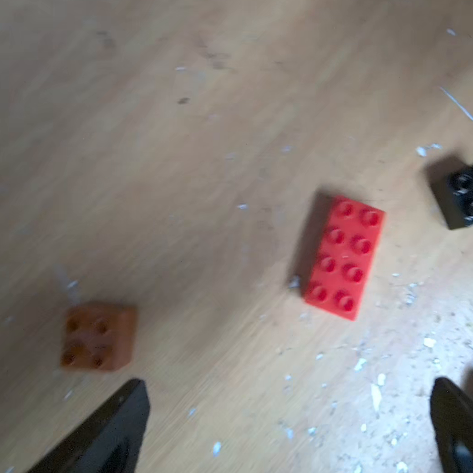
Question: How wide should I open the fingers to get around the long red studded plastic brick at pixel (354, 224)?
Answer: I'd put it at 3.1 centimeters.

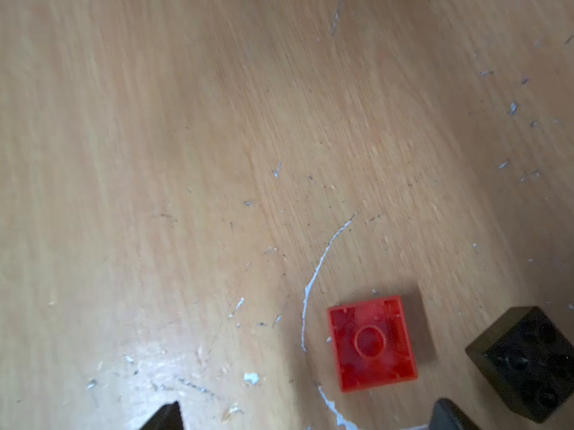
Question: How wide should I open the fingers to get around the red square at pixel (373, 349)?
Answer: I'd put it at 3.1 centimeters.

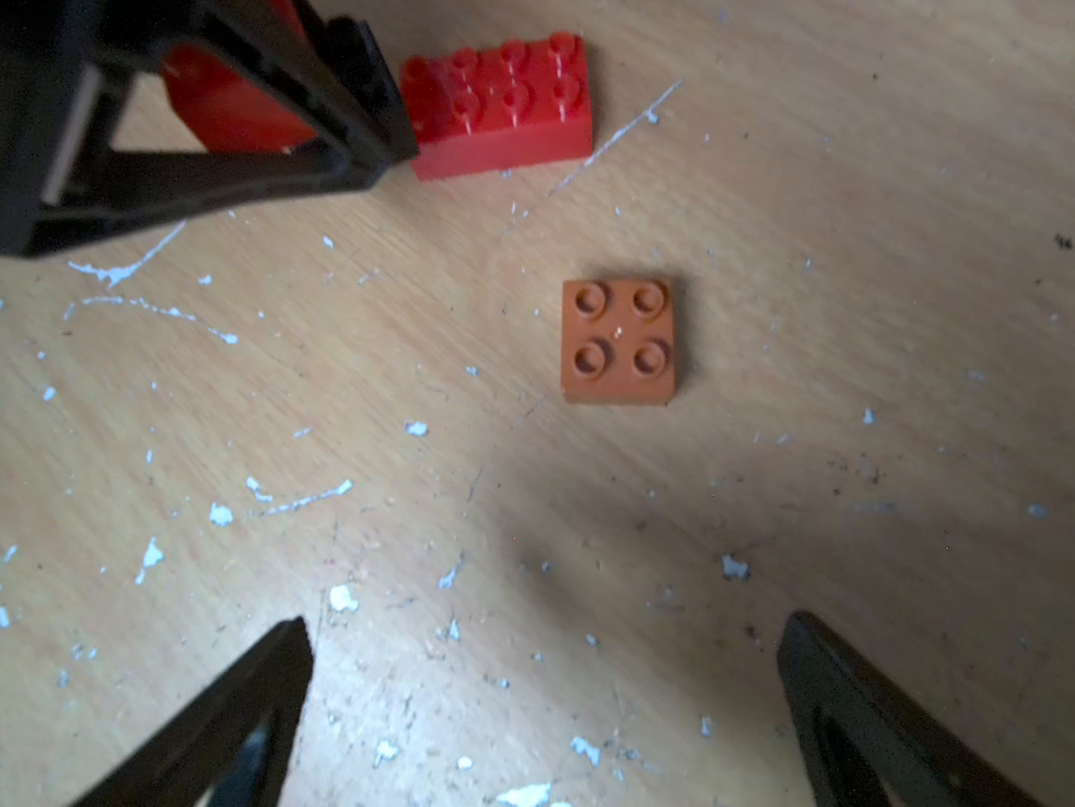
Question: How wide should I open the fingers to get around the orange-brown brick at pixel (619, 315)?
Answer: I'd put it at 3.1 centimeters.

